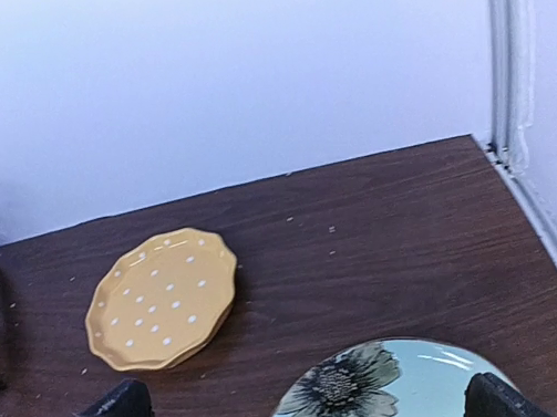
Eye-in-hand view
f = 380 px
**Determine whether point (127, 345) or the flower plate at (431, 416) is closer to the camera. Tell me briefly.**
The flower plate at (431, 416) is nearer.

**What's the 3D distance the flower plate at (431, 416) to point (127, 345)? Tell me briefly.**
Around 304 millimetres, point to point.

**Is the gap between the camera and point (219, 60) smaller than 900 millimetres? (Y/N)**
Y

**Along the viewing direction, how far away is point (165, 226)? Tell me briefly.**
Looks like 528 millimetres.

